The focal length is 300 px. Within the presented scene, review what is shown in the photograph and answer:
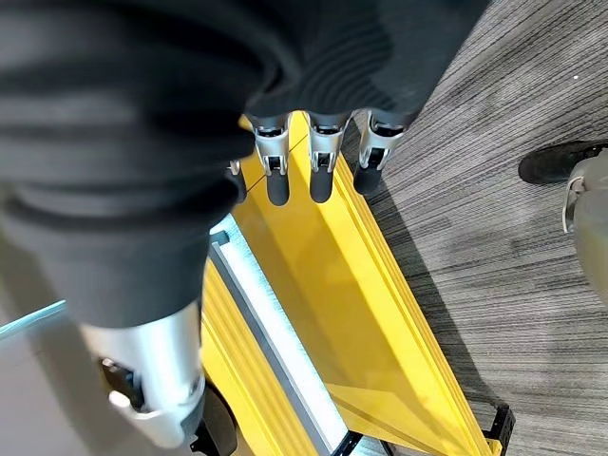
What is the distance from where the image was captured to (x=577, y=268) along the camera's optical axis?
552 millimetres

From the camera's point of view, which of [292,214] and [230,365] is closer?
[230,365]

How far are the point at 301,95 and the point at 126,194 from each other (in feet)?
0.156

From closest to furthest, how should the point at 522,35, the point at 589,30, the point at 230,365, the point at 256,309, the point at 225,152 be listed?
the point at 225,152 → the point at 230,365 → the point at 589,30 → the point at 522,35 → the point at 256,309

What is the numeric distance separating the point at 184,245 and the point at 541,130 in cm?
65.5

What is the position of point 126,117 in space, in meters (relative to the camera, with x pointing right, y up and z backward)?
(-0.029, 0.022, -0.053)

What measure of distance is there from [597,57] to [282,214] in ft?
1.937

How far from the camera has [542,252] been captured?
22.70 inches

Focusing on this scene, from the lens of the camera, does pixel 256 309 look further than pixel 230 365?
Yes

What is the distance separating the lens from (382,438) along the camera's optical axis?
81.4 centimetres

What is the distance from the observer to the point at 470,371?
77.5 centimetres

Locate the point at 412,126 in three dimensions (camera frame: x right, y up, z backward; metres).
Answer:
(0.262, 0.247, -0.644)

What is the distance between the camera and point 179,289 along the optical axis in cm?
9.7

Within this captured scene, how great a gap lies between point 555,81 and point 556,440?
2.536 feet

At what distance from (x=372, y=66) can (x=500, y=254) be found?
0.688m

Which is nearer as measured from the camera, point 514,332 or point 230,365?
point 230,365

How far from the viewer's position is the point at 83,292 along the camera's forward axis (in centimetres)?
8.1

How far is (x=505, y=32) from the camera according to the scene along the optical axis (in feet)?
1.618

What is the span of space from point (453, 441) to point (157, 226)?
2.659 ft

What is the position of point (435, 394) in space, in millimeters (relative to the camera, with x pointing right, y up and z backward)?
(301, -314, -626)

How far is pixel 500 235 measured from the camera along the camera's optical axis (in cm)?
61.2

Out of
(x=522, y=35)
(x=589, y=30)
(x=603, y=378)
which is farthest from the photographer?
(x=603, y=378)

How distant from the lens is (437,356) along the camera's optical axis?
2.008 ft
